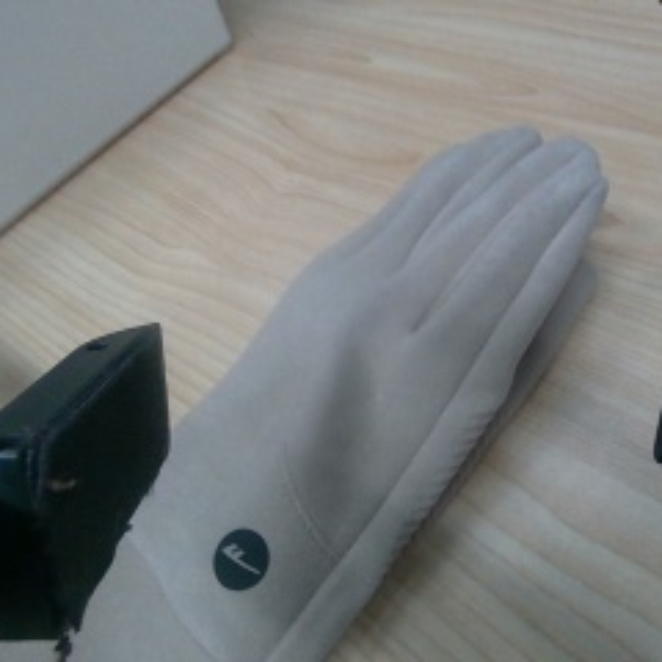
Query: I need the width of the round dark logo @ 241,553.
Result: 15 millimetres
